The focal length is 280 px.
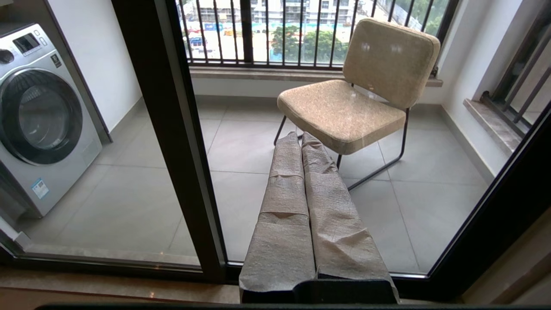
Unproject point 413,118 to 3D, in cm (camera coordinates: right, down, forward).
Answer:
(97.7, -33.2, 201.5)

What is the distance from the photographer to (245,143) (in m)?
1.87

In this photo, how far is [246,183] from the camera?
1624mm

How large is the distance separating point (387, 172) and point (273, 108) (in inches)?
37.37

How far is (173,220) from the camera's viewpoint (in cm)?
139.0

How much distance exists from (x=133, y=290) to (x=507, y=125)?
6.678 feet

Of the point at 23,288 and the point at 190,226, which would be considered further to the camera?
the point at 23,288

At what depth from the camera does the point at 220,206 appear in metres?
1.50

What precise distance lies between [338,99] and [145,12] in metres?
1.25

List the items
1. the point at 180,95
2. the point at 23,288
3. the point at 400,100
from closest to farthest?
the point at 180,95 → the point at 23,288 → the point at 400,100

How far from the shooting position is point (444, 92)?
2061 mm

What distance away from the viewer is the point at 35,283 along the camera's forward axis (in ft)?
3.87

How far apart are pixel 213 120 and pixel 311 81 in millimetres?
766

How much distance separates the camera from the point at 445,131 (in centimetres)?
190.7

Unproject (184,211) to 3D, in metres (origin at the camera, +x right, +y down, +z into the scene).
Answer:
(-0.284, 0.144, 0.859)

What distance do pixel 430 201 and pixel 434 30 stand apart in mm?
1230

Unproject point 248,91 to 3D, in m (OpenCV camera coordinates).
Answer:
(-0.222, -0.551, 2.144)

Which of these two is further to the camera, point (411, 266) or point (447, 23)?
point (447, 23)

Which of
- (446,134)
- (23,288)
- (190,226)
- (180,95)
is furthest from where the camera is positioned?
(446,134)

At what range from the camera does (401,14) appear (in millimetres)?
1857

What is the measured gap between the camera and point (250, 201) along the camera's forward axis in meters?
1.53

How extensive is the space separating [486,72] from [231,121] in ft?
5.37

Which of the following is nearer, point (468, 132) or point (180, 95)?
point (180, 95)
